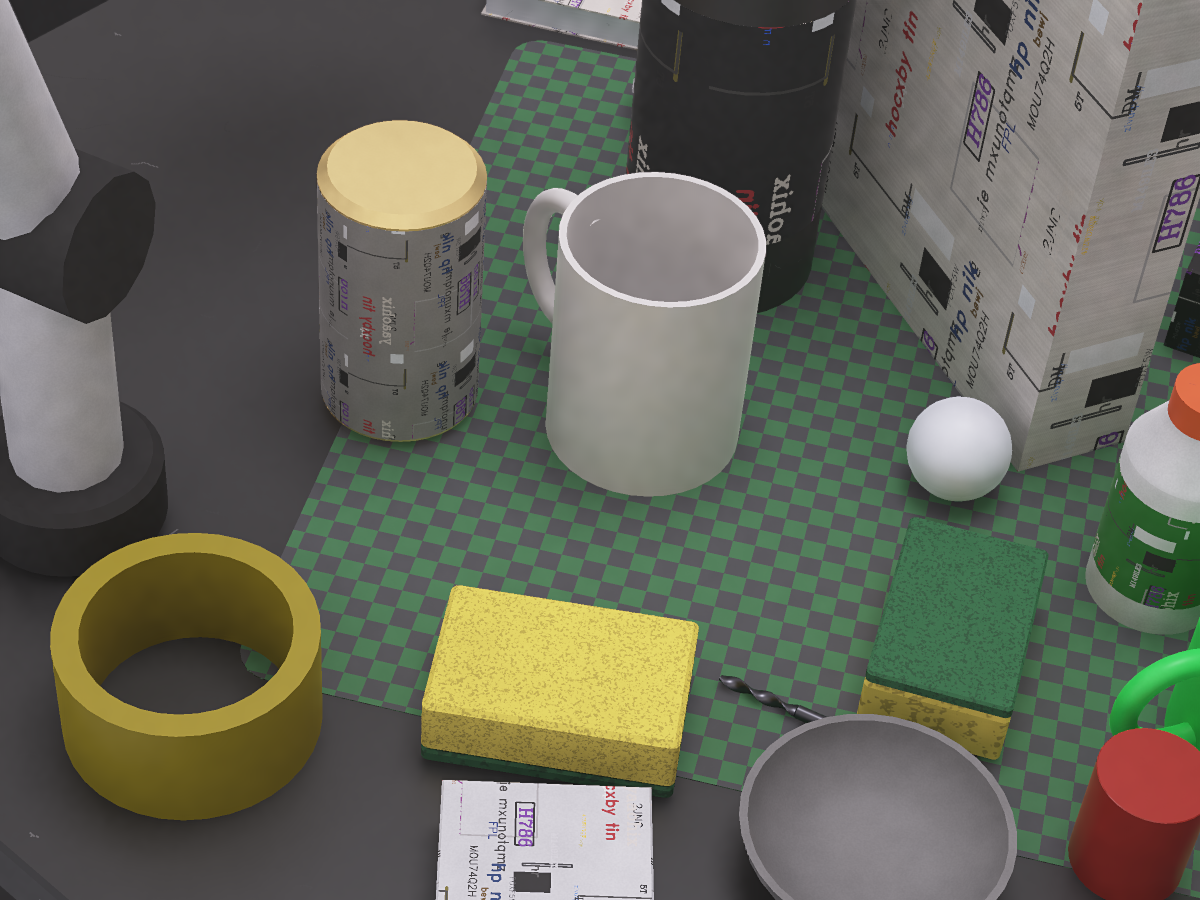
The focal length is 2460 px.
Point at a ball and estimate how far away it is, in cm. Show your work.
Location: (959, 449)
Edge pixels: (906, 449), (1011, 449)
Span in the image = 1011 − 906 = 105 px
Real span ≈ 4.2 cm
Distance from the camera = focal length × real span ÷ span in the image = 2460 × 4.2 ÷ 105 = 98.4 cm
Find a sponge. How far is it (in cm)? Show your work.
Location: (558, 690)
Edge pixels: (430, 670), (685, 710)
Span in the image = √((685 − 430)² + (710 − 670)²) = 258 px
Real span ≈ 9.4 cm
Distance from the camera = focal length × real span ÷ span in the image = 2460 × 9.4 ÷ 258 = 89.6 cm
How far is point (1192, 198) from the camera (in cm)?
95.1
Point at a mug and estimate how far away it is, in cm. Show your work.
Location: (642, 358)
Edge pixels: (634, 173), (676, 493)
Span in the image = √((676 − 634)² + (493 − 173)²) = 323 px
Real span ≈ 13.1 cm
Distance from the camera = focal length × real span ÷ span in the image = 2460 × 13.1 ÷ 323 = 99.8 cm
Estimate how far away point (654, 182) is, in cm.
99.1
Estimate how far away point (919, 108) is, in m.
1.034
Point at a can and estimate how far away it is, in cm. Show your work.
Location: (400, 279)
Edge pixels: (402, 120), (402, 441)
Span in the image = 441 − 120 = 321 px
Real span ≈ 13.3 cm
Distance from the camera = focal length × real span ÷ span in the image = 2460 × 13.3 ÷ 321 = 101.9 cm
